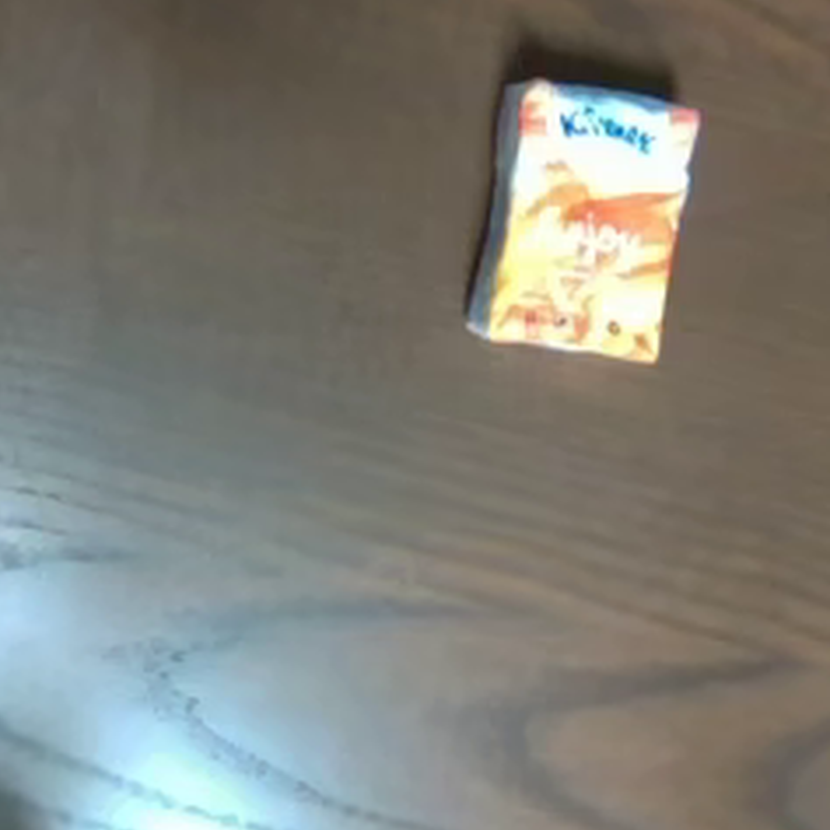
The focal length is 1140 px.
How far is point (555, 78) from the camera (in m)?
0.34
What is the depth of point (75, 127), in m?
0.32
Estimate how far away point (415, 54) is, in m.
0.33
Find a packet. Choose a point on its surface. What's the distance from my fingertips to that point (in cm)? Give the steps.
Where the fingertips would meet: pixel (318, 780), depth ~ 9.5 cm
Packet: pixel (597, 145), depth ~ 30.9 cm
Forward = object depth - fingertip depth = 30.9 - 9.5 = 21.4 cm
Right of the fingertips ~ 7.3 cm
Down from the fingertips ~ -9.7 cm
Distance = sqrt(forward**2 + right**2 + down**2) = sqrt(21.4**2 + 7.3**2 + (-9.7)**2) = 24.6 cm
